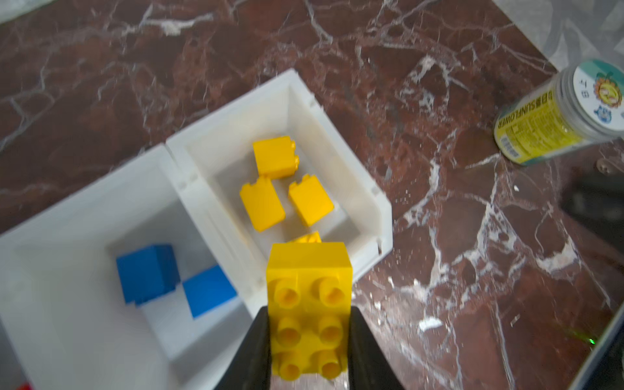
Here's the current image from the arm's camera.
**Question:** In 'from the camera, the tin can at [568, 115] is on the ___ of the small yellow brick at [258, 195]', which option is correct, right or left?
**Answer:** right

**Question:** If the tin can at [568, 115] tows the small yellow brick at [258, 195] behind it, which way is the pair heading in the image, left or right?
**Answer:** right

**Question:** Using screen coordinates where y increases downward, is the dy needed to move a cursor from the small yellow brick at [258, 195] to the tin can at [568, 115] negative or positive?
**Answer:** negative

